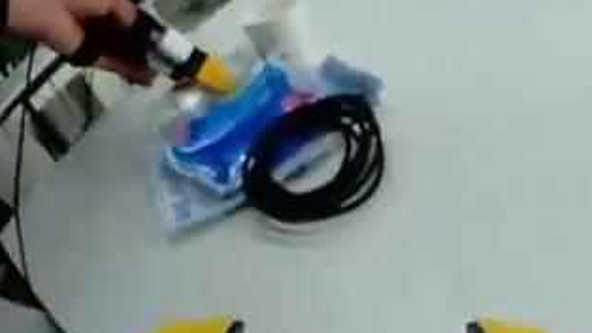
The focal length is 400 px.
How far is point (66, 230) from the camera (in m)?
0.365
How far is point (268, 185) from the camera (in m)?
0.282
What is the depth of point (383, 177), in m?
0.277
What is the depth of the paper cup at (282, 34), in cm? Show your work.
Physical span: about 5.9 cm
Edge pixels: (249, 41), (307, 29)
Span in pixels = sqrt((307 - 249)^2 + (41 - 29)^2) = 59 px
Depth = focal length * physical span / span in pixels = 400 * 5.9 / 59 = 40.0 cm
